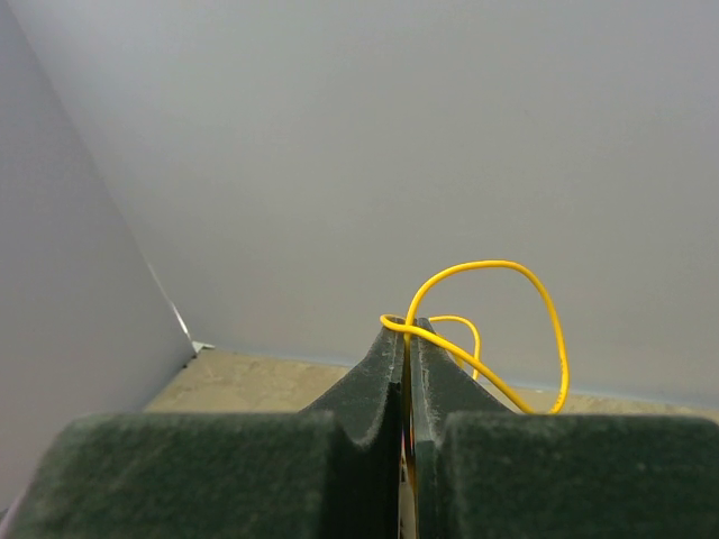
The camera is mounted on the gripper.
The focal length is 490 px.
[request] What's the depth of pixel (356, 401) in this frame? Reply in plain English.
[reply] Roughly 0.084 metres.
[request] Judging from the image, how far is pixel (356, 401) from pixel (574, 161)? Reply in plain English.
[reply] Straight line: 0.535 metres.
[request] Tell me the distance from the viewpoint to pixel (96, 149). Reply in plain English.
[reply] The camera is 0.881 metres from pixel (96, 149).
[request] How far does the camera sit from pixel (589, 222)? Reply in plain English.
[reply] About 0.568 metres.
